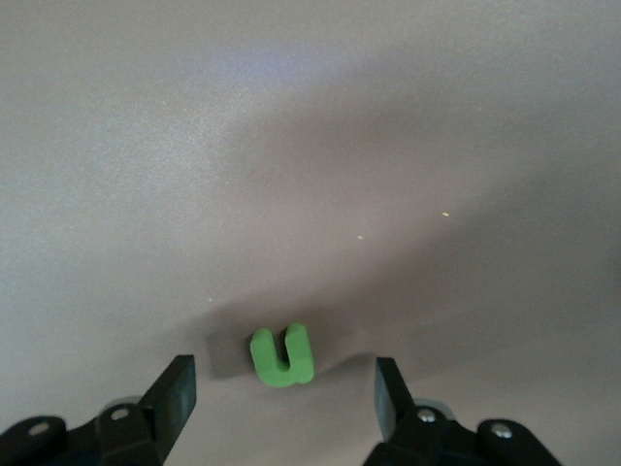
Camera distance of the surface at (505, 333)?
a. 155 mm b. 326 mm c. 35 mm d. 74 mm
a.
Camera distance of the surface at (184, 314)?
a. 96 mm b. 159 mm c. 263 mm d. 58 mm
b.
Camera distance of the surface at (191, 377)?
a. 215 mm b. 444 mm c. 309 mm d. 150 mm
d.
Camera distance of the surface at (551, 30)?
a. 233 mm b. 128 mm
b.
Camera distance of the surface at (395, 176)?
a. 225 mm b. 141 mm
b.
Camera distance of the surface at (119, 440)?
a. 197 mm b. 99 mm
b.
